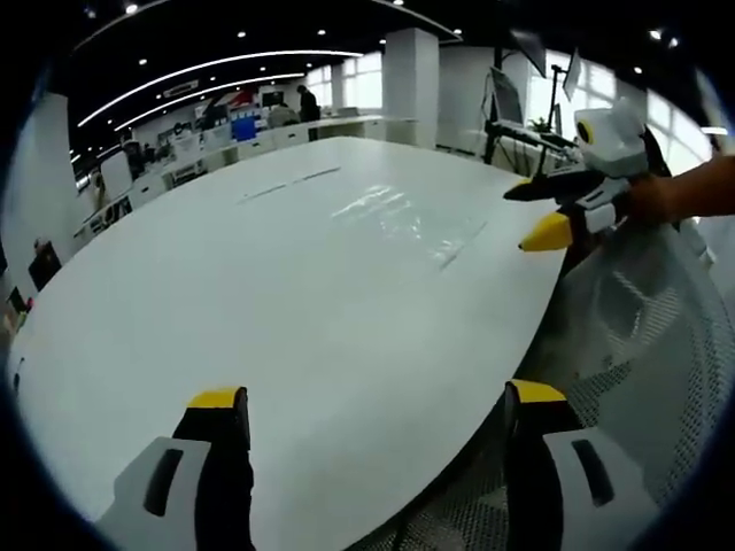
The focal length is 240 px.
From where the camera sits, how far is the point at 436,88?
3319 millimetres

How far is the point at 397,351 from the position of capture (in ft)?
0.651

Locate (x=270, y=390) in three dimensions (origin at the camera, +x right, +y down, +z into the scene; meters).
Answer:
(-0.084, 0.091, 0.167)

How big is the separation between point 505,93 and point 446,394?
1139 millimetres

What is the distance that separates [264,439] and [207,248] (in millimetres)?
327

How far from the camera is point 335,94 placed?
16.254 feet

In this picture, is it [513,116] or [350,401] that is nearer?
[350,401]

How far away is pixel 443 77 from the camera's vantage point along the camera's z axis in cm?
347.1

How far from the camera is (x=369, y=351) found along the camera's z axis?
19.9 centimetres

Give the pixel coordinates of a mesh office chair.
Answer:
(643, 344)

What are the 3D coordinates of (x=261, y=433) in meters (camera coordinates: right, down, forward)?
(-0.084, 0.115, 0.138)

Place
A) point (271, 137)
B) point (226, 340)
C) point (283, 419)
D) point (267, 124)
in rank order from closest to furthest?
point (283, 419) < point (226, 340) < point (271, 137) < point (267, 124)

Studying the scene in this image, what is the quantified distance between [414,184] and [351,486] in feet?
1.779

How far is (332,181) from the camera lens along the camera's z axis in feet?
1.776

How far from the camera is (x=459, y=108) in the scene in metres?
3.681

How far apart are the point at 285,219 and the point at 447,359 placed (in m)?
0.340

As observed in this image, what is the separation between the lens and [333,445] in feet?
0.448
